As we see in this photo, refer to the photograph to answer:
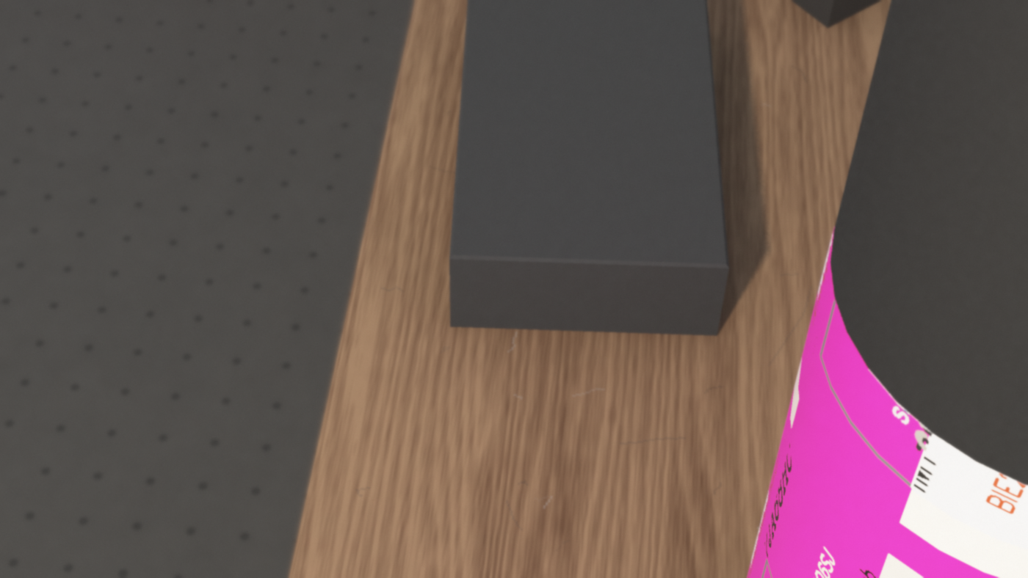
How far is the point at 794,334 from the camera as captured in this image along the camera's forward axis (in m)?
0.464

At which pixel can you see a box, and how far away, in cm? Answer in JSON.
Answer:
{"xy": [588, 169], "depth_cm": 46.3}

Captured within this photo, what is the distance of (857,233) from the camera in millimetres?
254

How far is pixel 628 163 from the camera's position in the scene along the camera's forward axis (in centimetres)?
46.5

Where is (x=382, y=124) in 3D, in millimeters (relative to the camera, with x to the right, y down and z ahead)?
(-143, -180, 1772)

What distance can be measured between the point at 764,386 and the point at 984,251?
23.3 centimetres

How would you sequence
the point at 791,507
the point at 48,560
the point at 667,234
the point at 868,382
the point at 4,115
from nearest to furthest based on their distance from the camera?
1. the point at 868,382
2. the point at 791,507
3. the point at 667,234
4. the point at 48,560
5. the point at 4,115

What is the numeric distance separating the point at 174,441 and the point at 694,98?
108.7 centimetres

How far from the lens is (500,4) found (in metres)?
0.511

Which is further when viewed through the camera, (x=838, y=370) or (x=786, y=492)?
(x=786, y=492)

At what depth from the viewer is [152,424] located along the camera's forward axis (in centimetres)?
150.1

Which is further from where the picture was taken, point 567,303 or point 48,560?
point 48,560

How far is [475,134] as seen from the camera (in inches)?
18.57

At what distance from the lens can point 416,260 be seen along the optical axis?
18.91 inches

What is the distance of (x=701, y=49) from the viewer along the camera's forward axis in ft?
1.636

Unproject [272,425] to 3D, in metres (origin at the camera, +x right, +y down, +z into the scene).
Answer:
(-0.224, 0.126, 1.503)

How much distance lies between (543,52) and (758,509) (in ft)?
0.521

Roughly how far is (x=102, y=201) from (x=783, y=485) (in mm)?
1463
